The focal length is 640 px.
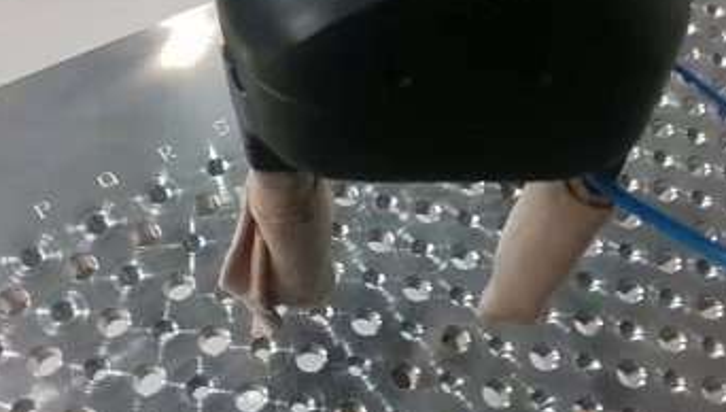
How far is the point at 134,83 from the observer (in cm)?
22.7

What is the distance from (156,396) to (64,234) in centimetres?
5.8

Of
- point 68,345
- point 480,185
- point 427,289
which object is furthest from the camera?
point 480,185

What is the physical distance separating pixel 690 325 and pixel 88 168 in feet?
0.67

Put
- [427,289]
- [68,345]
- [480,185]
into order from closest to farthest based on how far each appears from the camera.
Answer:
1. [68,345]
2. [427,289]
3. [480,185]

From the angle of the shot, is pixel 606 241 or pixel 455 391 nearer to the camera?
pixel 455 391

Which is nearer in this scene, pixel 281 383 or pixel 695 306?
pixel 281 383

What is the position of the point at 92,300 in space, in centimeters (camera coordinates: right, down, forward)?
(-7.9, 2.8, 18.9)

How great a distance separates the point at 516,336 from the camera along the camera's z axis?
20.0 cm

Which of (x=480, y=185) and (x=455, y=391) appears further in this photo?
(x=480, y=185)

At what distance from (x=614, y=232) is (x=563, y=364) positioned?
2.13 inches

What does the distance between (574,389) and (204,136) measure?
5.70 inches

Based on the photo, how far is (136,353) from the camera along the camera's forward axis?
0.18 metres

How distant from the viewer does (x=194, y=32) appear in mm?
241

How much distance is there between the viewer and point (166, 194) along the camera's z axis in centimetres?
20.8

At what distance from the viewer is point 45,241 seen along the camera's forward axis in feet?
0.64

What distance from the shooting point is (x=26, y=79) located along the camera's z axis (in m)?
0.22

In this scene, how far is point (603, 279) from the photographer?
214 mm

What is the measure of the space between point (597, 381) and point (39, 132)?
0.19 m

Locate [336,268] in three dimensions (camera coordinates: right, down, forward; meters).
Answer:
(-0.008, 0.020, 0.204)

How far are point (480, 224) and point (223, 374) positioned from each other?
9.7 centimetres

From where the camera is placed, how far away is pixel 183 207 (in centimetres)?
20.7

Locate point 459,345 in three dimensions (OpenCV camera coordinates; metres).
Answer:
(0.030, 0.043, 0.197)
